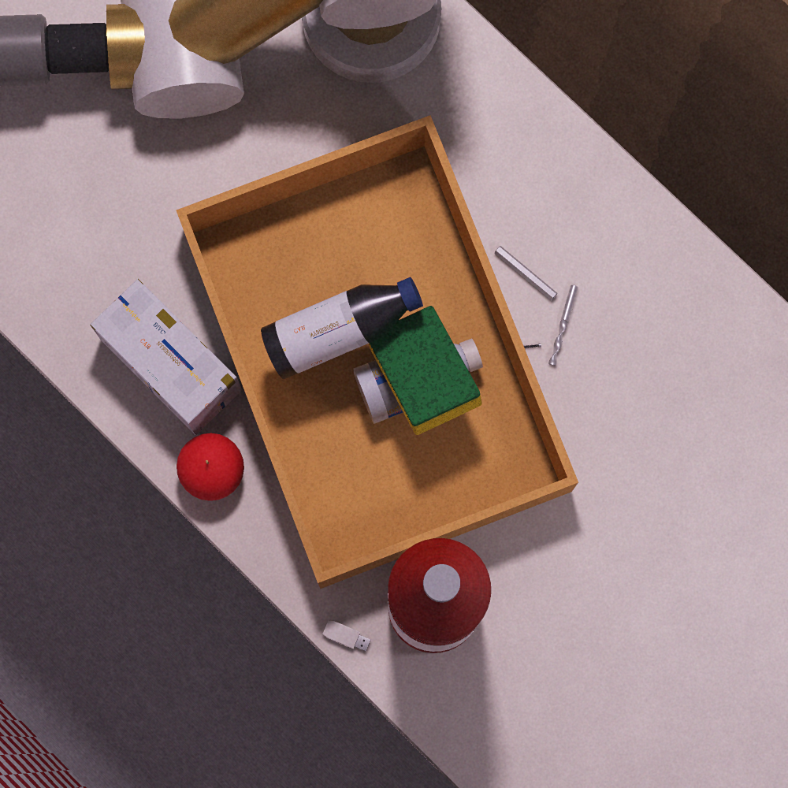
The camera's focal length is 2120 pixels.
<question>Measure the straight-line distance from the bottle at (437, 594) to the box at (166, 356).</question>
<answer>Roughly 0.42 meters</answer>
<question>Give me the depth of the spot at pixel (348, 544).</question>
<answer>Roughly 2.04 meters</answer>
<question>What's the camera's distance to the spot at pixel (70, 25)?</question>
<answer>Roughly 2.03 meters</answer>
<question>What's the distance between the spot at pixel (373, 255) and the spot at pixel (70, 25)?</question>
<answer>Roughly 0.37 meters</answer>
